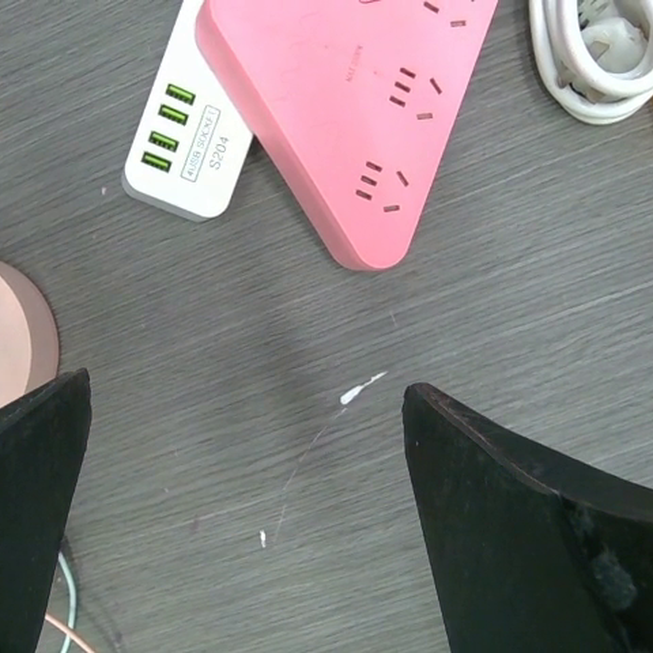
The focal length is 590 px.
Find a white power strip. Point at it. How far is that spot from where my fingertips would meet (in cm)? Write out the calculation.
Where the fingertips would meet: pixel (244, 395), depth: about 14.9 cm
White power strip: pixel (191, 142), depth: about 25.9 cm
Ahead = object depth - fingertip depth = 25.9 - 14.9 = 11.0 cm
Right of the fingertips: about -2.6 cm
Down from the fingertips: about -9.9 cm
Straight-line distance = sqrt(ahead^2 + right^2 + down^2) = sqrt(11.0^2 + (-2.6)^2 + (-9.9)^2) = 15.0 cm
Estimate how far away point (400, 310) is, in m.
0.284
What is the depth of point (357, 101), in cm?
24.1
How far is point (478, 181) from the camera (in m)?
0.279
